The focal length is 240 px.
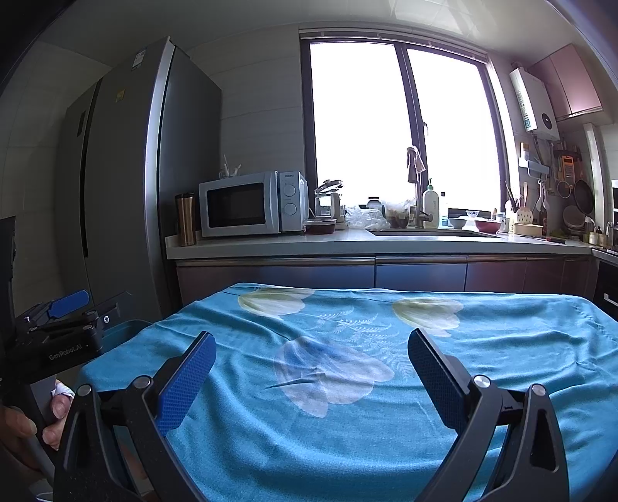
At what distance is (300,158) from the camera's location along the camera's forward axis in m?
1.215

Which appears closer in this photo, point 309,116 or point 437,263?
point 437,263

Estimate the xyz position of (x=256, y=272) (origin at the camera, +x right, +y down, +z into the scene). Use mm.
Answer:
(-177, 19, 769)

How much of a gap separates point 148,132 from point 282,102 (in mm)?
823

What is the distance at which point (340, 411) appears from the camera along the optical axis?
0.195 meters

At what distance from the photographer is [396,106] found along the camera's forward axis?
1.174 m

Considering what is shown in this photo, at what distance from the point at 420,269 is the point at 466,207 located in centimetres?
96.9

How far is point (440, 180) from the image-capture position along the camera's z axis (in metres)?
1.270

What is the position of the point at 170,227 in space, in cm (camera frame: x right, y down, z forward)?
(-56.0, -15.9, 82.2)

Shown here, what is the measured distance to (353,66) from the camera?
1.126 meters

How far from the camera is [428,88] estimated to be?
3.645 ft

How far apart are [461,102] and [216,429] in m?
1.968

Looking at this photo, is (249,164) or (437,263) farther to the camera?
(249,164)

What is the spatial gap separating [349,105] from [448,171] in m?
0.752

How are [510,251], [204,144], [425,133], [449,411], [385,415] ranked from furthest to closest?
1. [425,133]
2. [204,144]
3. [510,251]
4. [385,415]
5. [449,411]

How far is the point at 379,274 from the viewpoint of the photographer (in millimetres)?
730

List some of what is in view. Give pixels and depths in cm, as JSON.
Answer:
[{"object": "counter", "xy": [348, 243], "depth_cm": 72.3}, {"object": "blue flowered cloth", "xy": [386, 425], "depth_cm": 17.1}]

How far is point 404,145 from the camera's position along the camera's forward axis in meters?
1.235
